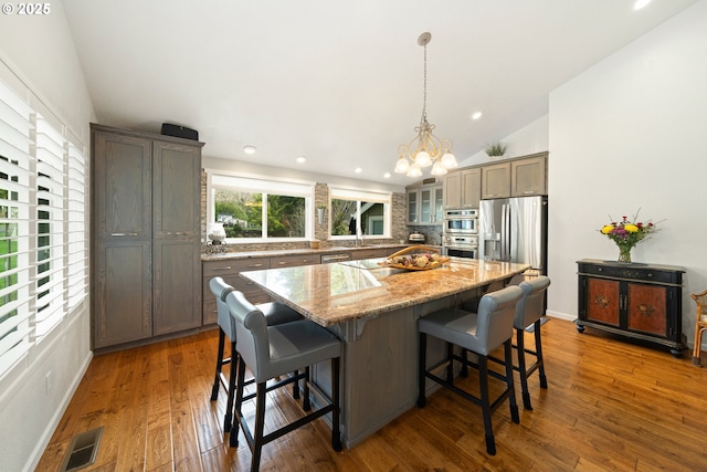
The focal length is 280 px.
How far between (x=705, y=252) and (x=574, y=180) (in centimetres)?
142

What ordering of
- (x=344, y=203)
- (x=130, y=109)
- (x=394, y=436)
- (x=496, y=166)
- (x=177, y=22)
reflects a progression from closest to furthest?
(x=394, y=436), (x=177, y=22), (x=130, y=109), (x=496, y=166), (x=344, y=203)

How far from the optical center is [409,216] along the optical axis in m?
6.63

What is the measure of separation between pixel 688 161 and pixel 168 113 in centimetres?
561

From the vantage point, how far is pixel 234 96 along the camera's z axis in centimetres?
296

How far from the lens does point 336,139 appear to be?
13.5ft

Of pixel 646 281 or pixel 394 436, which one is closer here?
pixel 394 436

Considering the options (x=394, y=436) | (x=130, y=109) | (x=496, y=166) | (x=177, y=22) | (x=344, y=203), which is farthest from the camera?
(x=344, y=203)

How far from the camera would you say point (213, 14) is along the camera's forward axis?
213 centimetres

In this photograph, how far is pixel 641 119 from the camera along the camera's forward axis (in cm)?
325

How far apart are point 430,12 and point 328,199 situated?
131 inches

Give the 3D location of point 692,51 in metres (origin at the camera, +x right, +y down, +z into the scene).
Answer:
(3.58, -1.95, 2.94)

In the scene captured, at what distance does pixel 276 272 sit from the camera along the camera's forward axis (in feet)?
7.96

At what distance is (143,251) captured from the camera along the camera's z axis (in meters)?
2.92

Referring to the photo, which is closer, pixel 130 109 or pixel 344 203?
pixel 130 109

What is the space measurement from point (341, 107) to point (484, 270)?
250cm

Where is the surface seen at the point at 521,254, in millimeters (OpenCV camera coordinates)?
(2463, 275, 4066)

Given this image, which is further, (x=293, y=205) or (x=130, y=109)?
(x=293, y=205)

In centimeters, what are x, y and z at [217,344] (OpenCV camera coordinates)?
(-150, 119, 305)

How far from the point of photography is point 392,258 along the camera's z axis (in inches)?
109

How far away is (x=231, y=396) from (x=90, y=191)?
94.6 inches

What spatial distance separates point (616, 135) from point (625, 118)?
193 millimetres

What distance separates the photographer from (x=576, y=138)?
3.73 m
